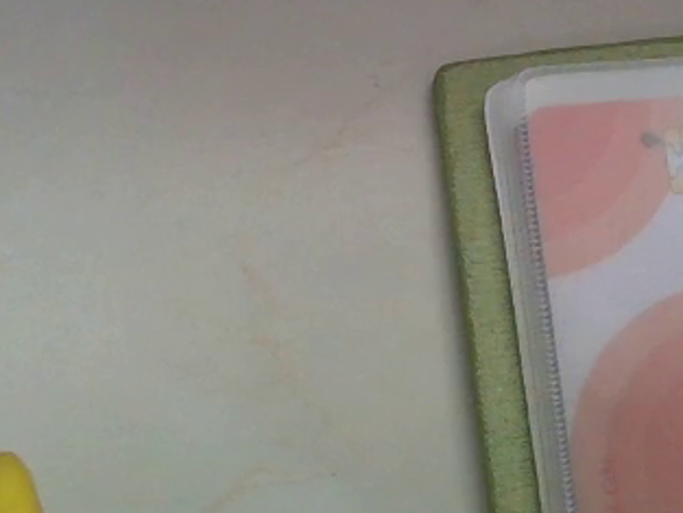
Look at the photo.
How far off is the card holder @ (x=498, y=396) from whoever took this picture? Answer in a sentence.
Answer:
The card holder @ (x=498, y=396) has a depth from the camera of 14.0 cm.
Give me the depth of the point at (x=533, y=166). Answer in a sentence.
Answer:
The point at (x=533, y=166) has a depth from the camera of 13.8 cm.
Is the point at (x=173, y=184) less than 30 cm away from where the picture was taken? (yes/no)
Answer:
Yes
